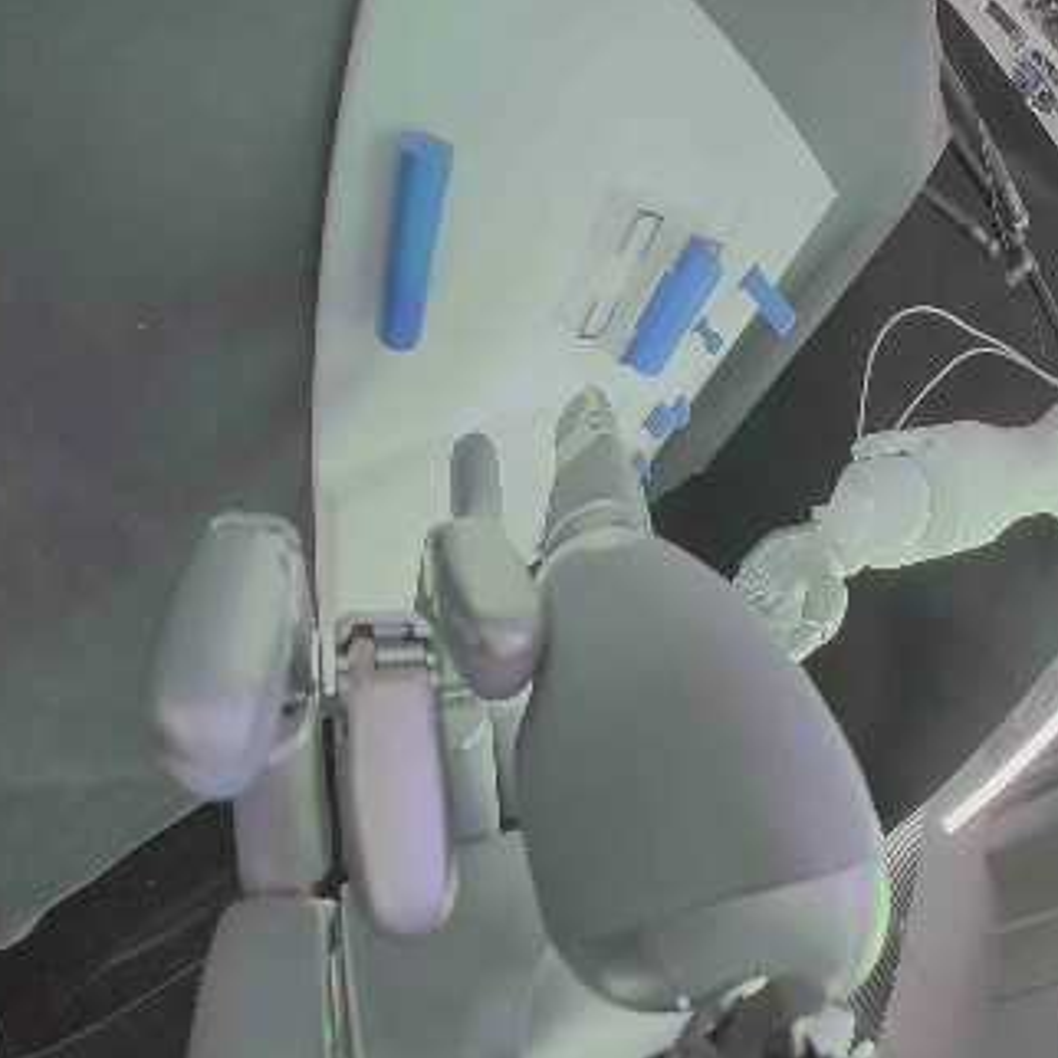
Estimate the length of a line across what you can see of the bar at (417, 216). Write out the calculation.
Physical span ≈ 5.0 cm
Opposite edges: (404, 351), (425, 135)
Apparent span = √((425 - 404)² + (351 - 135)²) = 217 px
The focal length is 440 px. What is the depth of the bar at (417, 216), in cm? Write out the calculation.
Depth = focal length × physical span / apparent span = 440 × 5.0 / 217 = 10.1 cm
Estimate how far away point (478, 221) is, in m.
0.124
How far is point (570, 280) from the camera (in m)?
0.177
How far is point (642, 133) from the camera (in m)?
0.135
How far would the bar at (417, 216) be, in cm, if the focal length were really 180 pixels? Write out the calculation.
Depth = focal length × physical span / apparent span = 180 × 5.0 / 217 = 4.1 cm
